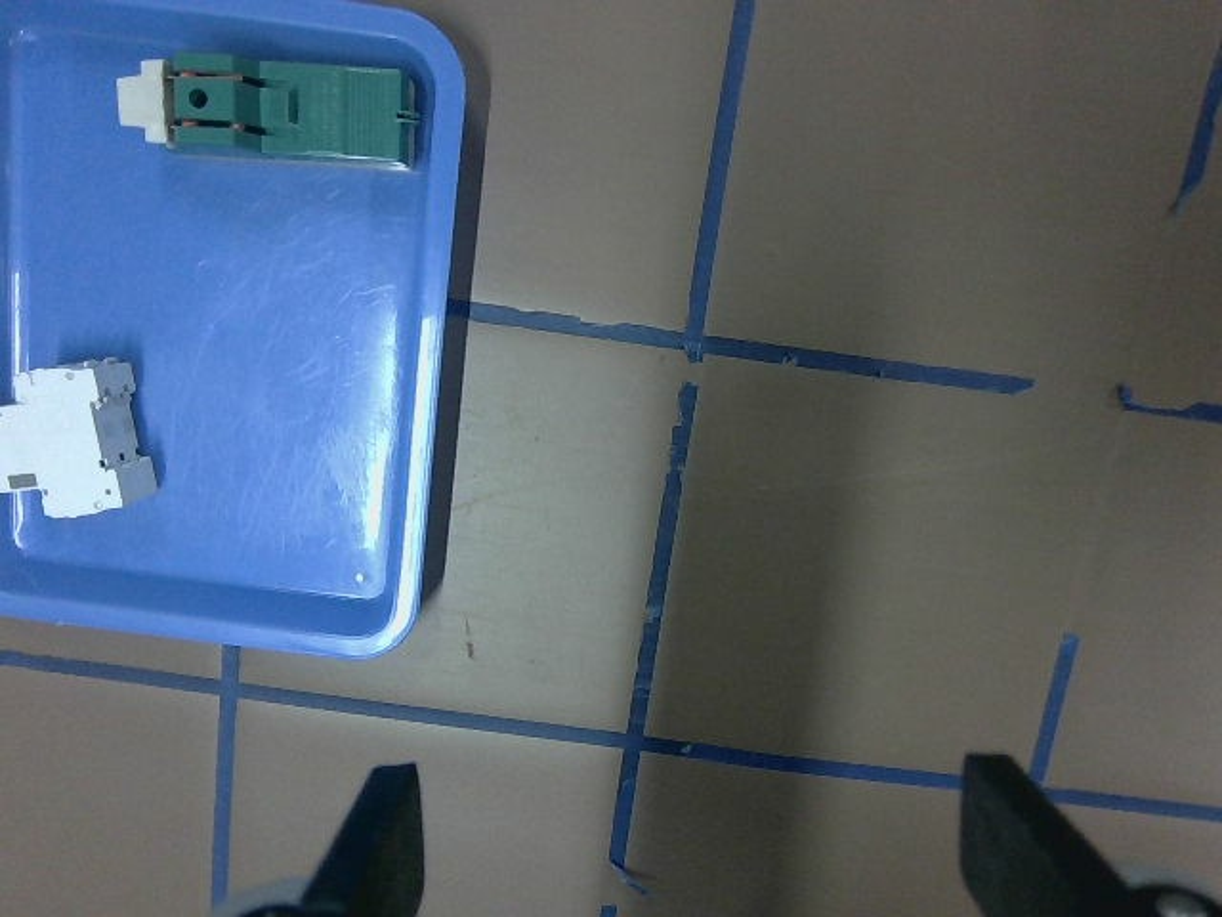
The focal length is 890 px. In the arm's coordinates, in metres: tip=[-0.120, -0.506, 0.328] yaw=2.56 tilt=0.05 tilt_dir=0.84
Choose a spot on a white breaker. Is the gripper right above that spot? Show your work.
White breaker: at (69, 444)
Going straight down, the gripper lands at: (646, 469)
Error right in the picture ≈ -0.299 m
Error up in the picture ≈ 0.026 m
Picture right, in the arm's axes = (cos(yaw), sin(yaw)) = (cos(2.56), sin(2.56)) = (-0.836, 0.549)
Picture up, in the arm's axes = (-sin(yaw), cos(yaw)) = (-0.549, -0.836)
Move = error right * picture right + error up * picture up = -0.299 * (-0.836, 0.549) + 0.026 * (-0.549, -0.836) = (0.236, -0.186) m
Goal = tip + move = (-0.120, -0.506) + (0.236, -0.186) = (0.116, -0.692) m
Length of the move = sqrt(0.236^2 + (-0.186)^2) = 0.300 m
Lined up (within 0.02 m)? 0.300 >= 0.02, so no
